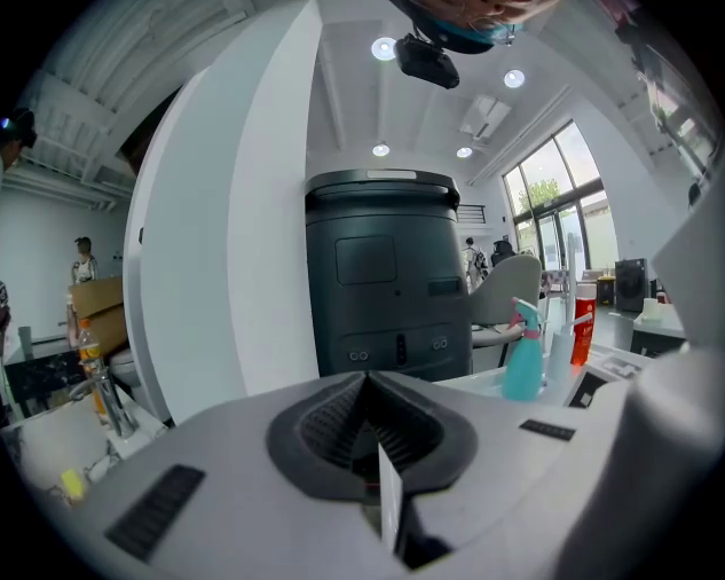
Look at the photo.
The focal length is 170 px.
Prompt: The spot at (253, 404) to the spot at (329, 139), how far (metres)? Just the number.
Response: 6.493

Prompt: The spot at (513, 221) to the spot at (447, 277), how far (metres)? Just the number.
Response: 7.088

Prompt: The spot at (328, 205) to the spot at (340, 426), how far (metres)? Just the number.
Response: 0.462

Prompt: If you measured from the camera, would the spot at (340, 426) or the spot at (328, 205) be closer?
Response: spot at (340, 426)

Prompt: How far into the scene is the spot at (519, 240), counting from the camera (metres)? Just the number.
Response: 4.656

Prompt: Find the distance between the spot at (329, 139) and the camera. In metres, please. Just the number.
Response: 4.339

